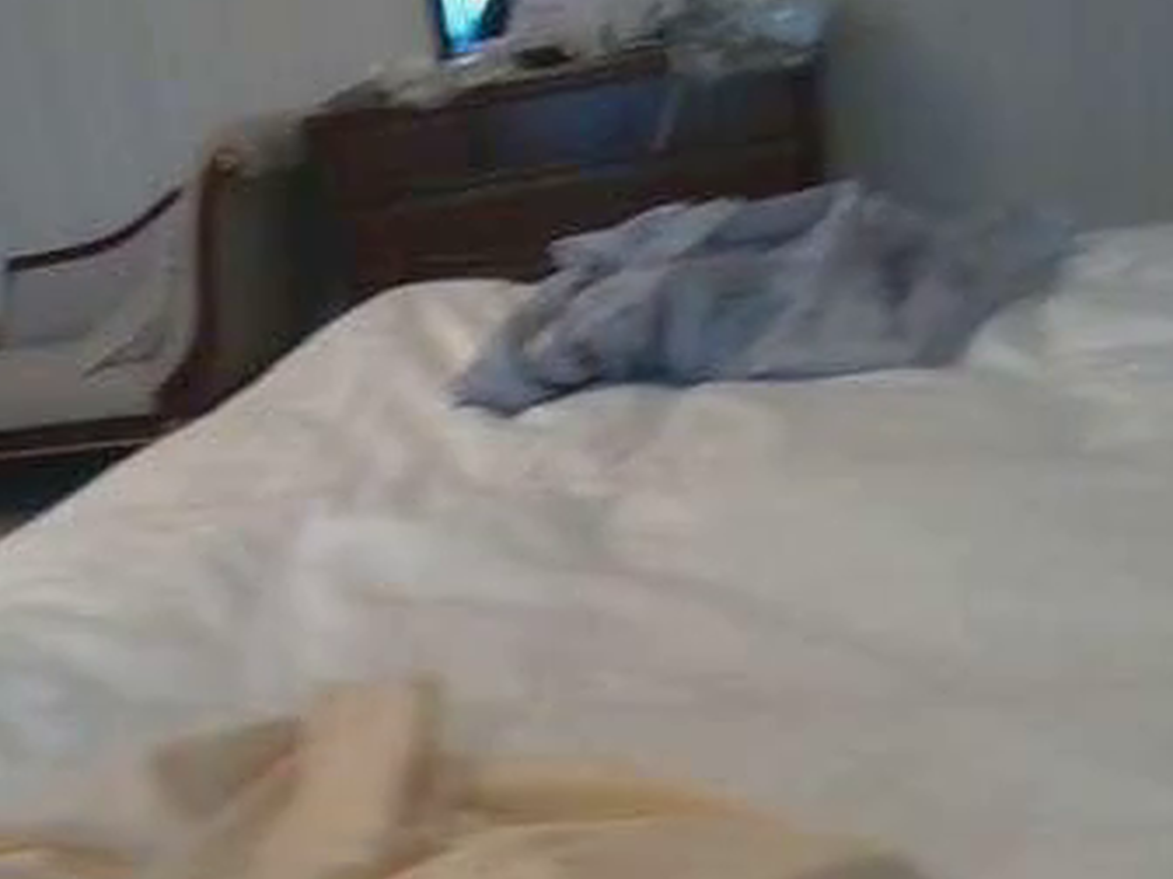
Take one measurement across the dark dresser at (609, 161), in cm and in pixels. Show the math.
True size: about 113.0 cm
Edge pixels: (327, 201), (822, 131)
Apparent size = sqrt((822 - 327)^2 + (201 - 131)^2) = 500 px
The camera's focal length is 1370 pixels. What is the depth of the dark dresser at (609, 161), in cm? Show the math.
Depth = focal length * true size / apparent size = 1370 * 113.0 / 500 = 309.6 cm
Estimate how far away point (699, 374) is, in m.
1.134
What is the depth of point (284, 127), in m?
3.194
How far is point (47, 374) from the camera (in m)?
3.530
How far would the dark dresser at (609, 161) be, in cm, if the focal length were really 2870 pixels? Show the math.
Depth = focal length * true size / apparent size = 2870 * 113.0 / 500 = 648.6 cm
